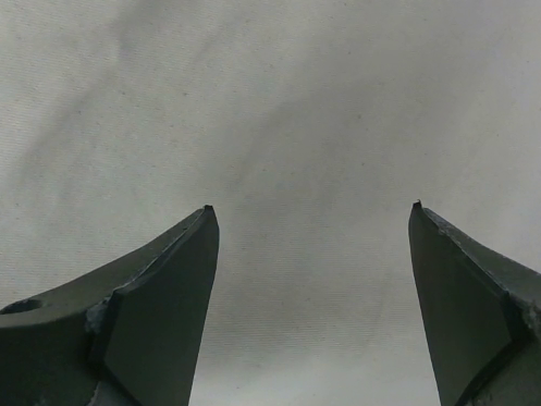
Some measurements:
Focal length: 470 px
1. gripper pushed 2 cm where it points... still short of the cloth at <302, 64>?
yes
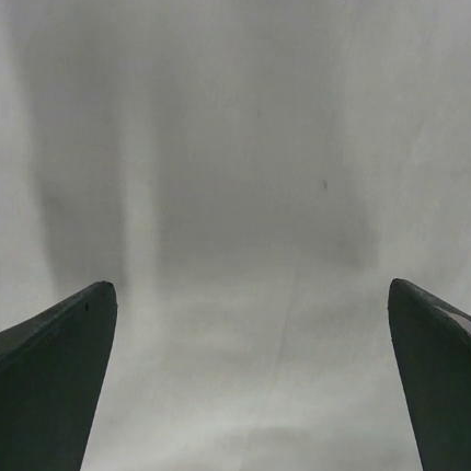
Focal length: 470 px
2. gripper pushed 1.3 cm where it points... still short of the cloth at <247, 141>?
yes
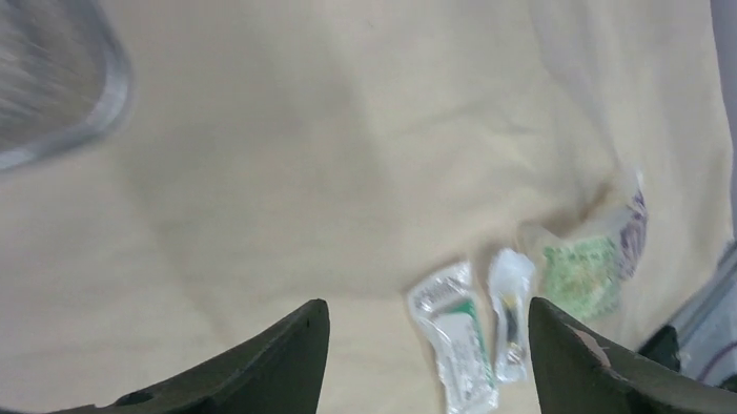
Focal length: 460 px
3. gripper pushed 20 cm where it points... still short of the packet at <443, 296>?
no
